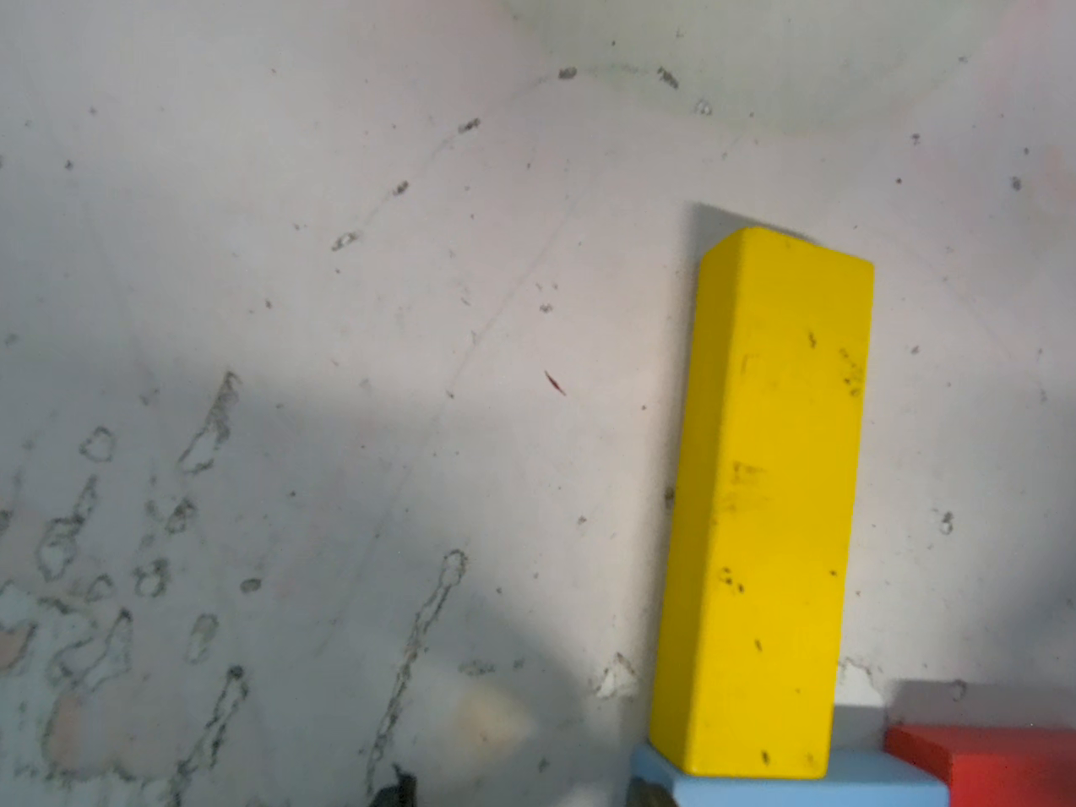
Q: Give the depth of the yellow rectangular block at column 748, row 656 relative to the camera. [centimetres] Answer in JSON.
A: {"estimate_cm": 9.7}
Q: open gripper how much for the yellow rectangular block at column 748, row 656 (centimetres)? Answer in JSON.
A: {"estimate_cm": 3.2}
